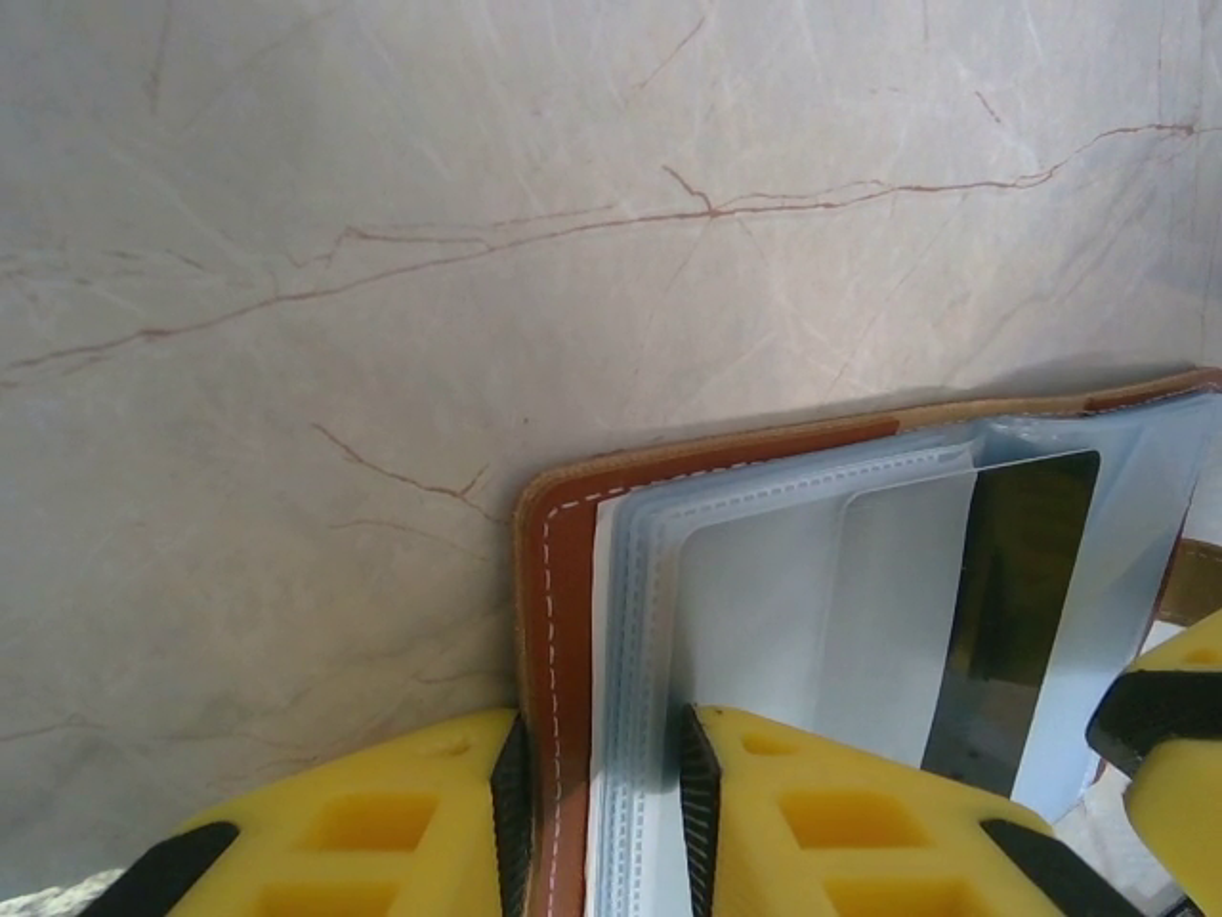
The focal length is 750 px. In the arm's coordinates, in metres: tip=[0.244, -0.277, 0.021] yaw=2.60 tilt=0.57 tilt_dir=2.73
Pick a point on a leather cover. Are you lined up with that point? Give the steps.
Leather cover: at (562, 575)
Where the gripper would land: (606, 744)
Offset right in the picture: about -0.005 m
Offset up in the picture: about 0.026 m
Picture right, in the arm's axes = (cos(yaw), sin(yaw)) = (cos(2.60), sin(2.60)) = (-0.857, 0.516)
Picture up, in the arm's axes = (-sin(yaw), cos(yaw)) = (-0.516, -0.857)
Move = offset right * picture right + offset up * picture up = -0.005 * (-0.857, 0.516) + 0.026 * (-0.516, -0.857) = (-0.009, -0.025) m
Target = tip + move = (0.244, -0.277) + (-0.009, -0.025) = (0.235, -0.302) m
Length of the move = sqrt((-0.009)^2 + (-0.025)^2) = 0.027 m
Lined up (within 0.02 m)? 0.027 >= 0.02, so no
